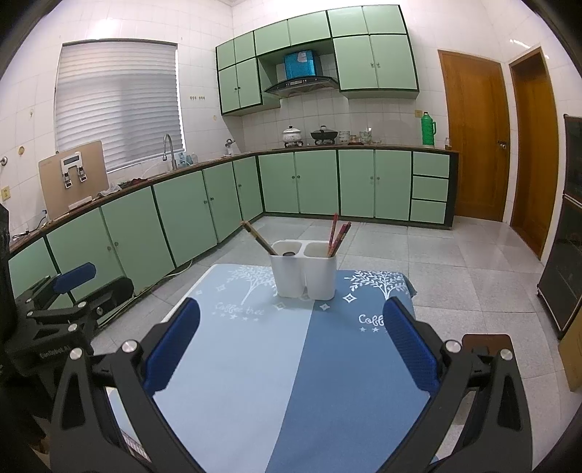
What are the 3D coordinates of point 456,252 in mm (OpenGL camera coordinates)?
(1356, -121, -1471)

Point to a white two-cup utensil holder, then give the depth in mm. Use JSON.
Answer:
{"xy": [302, 271], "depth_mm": 492}

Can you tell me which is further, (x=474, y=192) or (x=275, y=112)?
(x=275, y=112)

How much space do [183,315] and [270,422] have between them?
0.952 ft

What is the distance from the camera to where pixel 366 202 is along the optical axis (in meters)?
2.133

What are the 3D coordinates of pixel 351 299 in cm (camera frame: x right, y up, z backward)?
(14.1, -14.4, -50.0)

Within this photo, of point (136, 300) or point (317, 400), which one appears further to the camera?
point (136, 300)

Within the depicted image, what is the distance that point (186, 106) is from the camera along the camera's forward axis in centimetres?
200.3

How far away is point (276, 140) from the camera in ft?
9.208

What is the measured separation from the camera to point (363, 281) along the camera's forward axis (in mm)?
551

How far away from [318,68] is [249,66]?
818 millimetres

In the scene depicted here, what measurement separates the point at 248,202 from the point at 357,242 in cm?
124.8

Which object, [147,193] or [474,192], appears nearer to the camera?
[147,193]

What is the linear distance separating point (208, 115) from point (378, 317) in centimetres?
279.5

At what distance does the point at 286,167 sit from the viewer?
7.704 ft

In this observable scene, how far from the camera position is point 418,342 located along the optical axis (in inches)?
2.97

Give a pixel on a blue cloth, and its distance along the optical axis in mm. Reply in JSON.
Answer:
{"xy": [291, 371], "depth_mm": 341}

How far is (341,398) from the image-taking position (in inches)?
11.01

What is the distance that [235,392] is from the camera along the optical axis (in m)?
0.305
